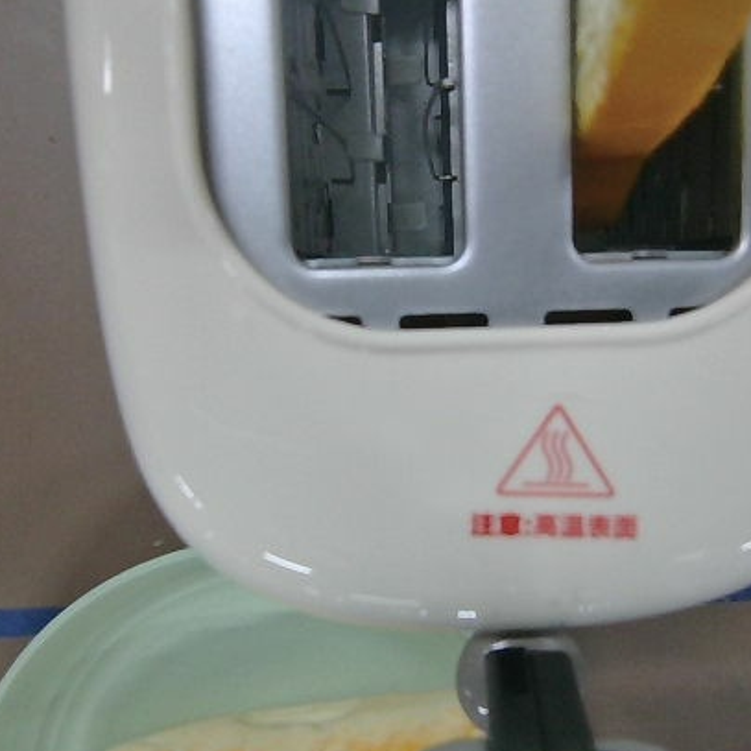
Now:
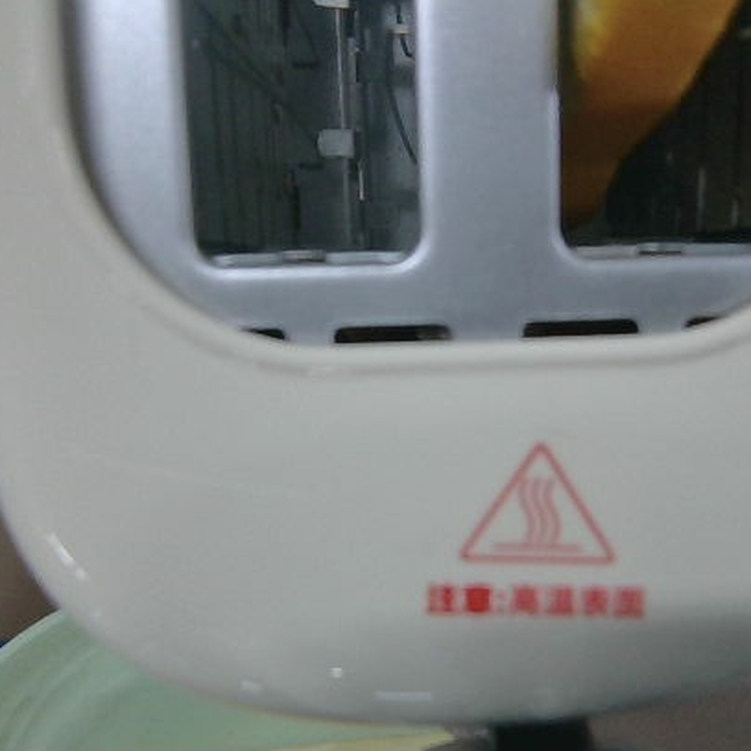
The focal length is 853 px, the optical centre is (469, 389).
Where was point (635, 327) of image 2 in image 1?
[630, 315]
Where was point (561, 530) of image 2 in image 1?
[574, 471]
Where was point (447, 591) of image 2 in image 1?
[486, 518]
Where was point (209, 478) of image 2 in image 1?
[304, 431]
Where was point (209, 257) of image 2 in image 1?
[302, 261]
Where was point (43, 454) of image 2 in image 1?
[175, 413]
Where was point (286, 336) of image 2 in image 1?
[363, 323]
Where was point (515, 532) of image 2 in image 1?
[539, 473]
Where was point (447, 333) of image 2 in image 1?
[486, 320]
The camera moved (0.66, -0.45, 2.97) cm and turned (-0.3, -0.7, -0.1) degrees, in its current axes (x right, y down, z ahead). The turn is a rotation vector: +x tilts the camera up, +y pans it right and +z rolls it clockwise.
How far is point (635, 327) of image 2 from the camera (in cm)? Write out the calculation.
In image 1: (630, 315)
Lens distortion: small
Without the rotation = (630, 315) rotated by (0.3, 0.7, 0.1) degrees = (641, 311)
Shift in y = 311 - 327 = -16 px
Pixels from centre = 311 - 389 = -78 px
Depth = (focal length × move down - pixels from centre × move ahead) / shift = (853 × (-0.45) - (-78) × 2.97) / (-16) = (-383.85 - (-231.66)) / (-16) = -152.19 / (-16) = 9.5 cm
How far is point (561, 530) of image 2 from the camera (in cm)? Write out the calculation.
In image 1: (574, 471)
Lens distortion: small
Without the rotation = (574, 471) rotated by (0.3, 0.7, 0.1) degrees = (584, 467)
Shift in y = 467 - 530 = -63 px
Pixels from centre = 467 - 389 = 78 px
Depth = (focal length × move down - pixels from centre × move ahead) / shift = (853 × (-0.45) - 78 × 2.97) / (-63) = (-383.85 - 231.66) / (-63) = -615.51 / (-63) = 9.8 cm
